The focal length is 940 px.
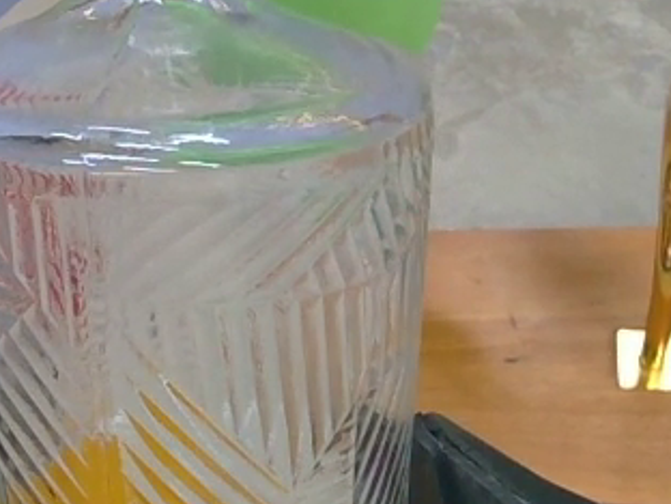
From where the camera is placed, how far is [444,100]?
49.8 centimetres

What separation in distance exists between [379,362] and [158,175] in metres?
0.039

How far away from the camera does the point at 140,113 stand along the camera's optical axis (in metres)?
0.092

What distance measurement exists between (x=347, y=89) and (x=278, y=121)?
11 mm

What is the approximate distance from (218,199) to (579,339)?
0.335 metres

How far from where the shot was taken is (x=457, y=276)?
429 mm

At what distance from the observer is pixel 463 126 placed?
488 millimetres

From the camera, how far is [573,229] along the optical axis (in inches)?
16.90

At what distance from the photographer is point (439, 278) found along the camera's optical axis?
0.430m

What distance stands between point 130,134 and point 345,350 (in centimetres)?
3.5

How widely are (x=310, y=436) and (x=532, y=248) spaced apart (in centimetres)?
33.4

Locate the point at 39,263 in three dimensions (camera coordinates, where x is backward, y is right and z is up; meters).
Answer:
(-0.092, -0.030, -0.001)

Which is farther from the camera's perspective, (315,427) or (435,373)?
(435,373)

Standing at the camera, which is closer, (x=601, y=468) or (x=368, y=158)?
(x=368, y=158)

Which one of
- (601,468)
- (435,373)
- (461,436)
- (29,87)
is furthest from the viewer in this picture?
(435,373)

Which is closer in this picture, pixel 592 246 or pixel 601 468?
pixel 601 468

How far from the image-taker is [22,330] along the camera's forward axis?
9.6 cm

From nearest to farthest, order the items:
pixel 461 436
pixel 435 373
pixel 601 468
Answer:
pixel 461 436
pixel 601 468
pixel 435 373

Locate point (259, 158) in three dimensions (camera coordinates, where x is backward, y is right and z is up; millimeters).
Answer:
(-92, -8, 9)

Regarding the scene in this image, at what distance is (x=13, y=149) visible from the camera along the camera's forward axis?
0.089 metres

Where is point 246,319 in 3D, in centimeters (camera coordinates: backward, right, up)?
(-9.8, -1.0, -0.7)

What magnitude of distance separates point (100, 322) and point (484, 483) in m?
0.058

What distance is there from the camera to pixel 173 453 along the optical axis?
10.0 cm
